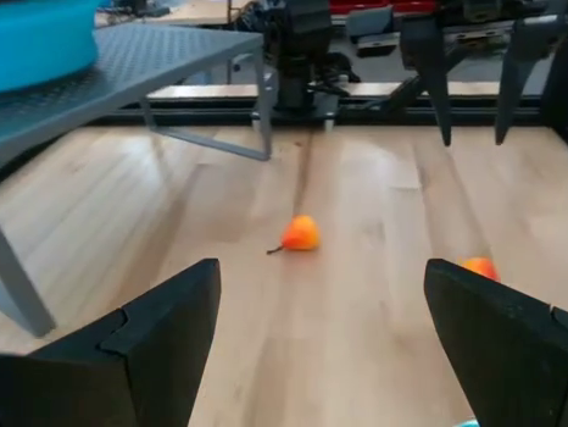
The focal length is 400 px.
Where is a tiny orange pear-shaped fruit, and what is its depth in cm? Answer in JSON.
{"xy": [301, 233], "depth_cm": 36.0}
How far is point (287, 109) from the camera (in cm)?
58.4
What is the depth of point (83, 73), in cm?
33.4
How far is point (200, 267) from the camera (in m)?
0.098
